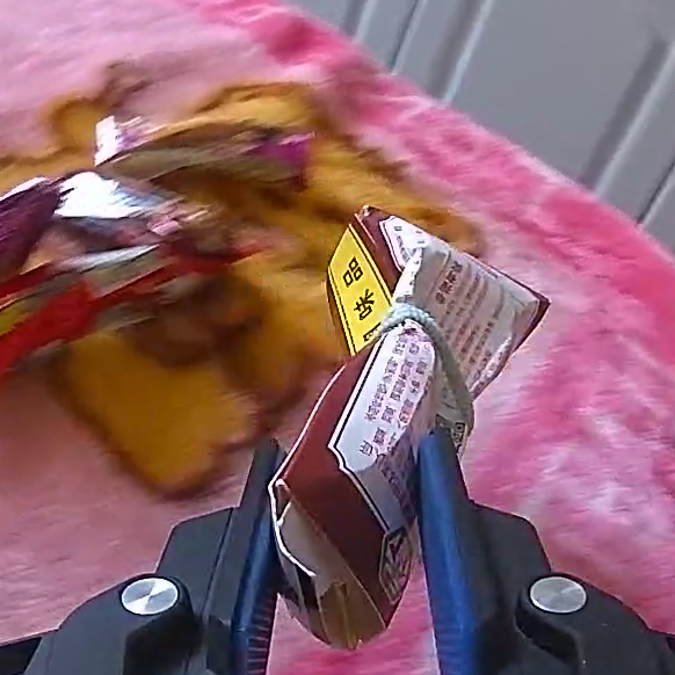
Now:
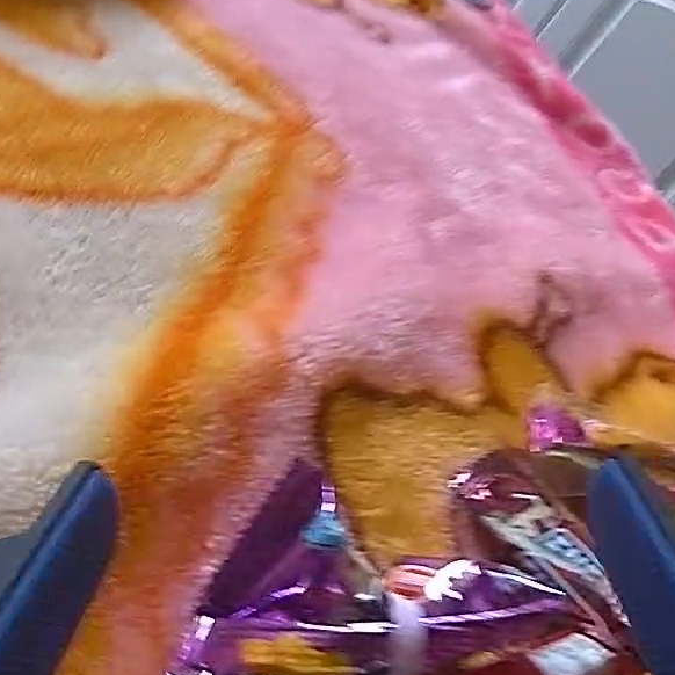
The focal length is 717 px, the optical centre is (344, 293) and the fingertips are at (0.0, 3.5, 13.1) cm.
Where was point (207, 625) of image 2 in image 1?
out of view
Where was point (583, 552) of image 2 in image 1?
[130, 199]
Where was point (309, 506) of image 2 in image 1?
out of view
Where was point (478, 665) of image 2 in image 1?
[17, 272]
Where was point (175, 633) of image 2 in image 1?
out of view
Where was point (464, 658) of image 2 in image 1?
out of view
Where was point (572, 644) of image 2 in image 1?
[118, 253]
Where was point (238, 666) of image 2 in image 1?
out of view
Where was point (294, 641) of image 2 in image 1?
out of view
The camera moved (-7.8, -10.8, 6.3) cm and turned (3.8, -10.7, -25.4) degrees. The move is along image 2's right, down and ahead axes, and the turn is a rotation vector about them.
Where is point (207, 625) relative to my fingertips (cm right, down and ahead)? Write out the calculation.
In image 1: out of view, so can't triangulate
Depth by eye ≈ 13.5 cm
Right of the camera ≈ -2.9 cm
Down from the camera ≈ 6.9 cm
From the fingertips = (right, down, depth) - fingertips = (-2.9, 6.9, 13.5) - (0.0, 3.5, 13.1) = (-2.9, 3.4, 0.4) cm
If I closed now, would that point be between the fingertips? no
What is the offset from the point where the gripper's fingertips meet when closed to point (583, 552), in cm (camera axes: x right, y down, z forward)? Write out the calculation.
In image 1: (130, 199)
Lens distortion: too large to triangulate
Depth by eye ≈ 18.4 cm
Right of the camera ≈ 6.7 cm
Down from the camera ≈ 7.3 cm
From the fingertips = (right, down, depth) - fingertips = (6.7, 7.3, 18.4) - (0.0, 3.5, 13.1) = (6.7, 3.8, 5.3) cm
If I closed now, would that point be between the fingertips? no
